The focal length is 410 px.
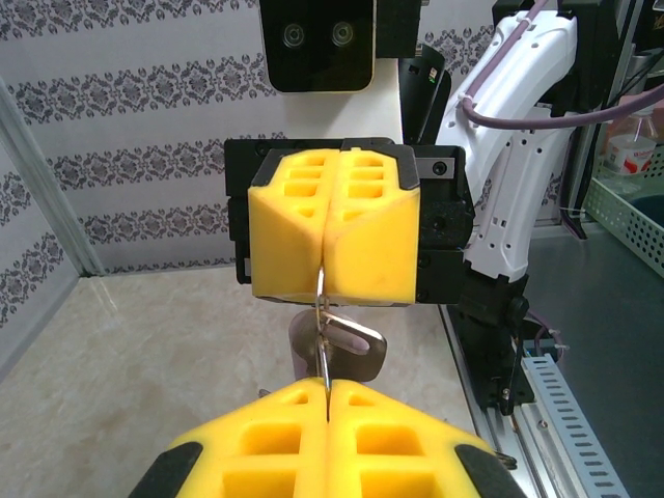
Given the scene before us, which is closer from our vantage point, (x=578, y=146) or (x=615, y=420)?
(x=615, y=420)

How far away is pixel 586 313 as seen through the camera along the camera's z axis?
2.018 ft

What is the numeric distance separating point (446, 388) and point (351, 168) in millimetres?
487

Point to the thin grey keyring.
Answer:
(324, 350)

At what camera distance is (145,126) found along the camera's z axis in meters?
0.734

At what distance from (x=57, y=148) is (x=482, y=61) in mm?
764

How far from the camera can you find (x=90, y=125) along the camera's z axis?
735mm

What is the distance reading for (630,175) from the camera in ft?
2.361

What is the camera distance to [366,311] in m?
0.676

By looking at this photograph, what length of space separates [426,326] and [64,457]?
1.737 feet

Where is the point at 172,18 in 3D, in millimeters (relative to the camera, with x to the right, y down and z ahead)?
(-238, -367, 632)

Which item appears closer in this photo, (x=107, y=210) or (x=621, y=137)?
(x=621, y=137)

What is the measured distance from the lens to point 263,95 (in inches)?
27.54

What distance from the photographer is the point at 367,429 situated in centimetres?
7.2

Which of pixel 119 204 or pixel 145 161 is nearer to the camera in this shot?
pixel 145 161

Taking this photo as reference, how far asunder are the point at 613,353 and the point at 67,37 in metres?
0.951

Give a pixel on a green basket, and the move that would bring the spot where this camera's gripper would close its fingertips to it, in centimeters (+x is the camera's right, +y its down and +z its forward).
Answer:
(633, 202), offset (55.0, -12.3, 62.7)

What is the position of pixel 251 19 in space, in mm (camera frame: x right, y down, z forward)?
(-114, -363, 631)

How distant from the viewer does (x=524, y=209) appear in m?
0.449
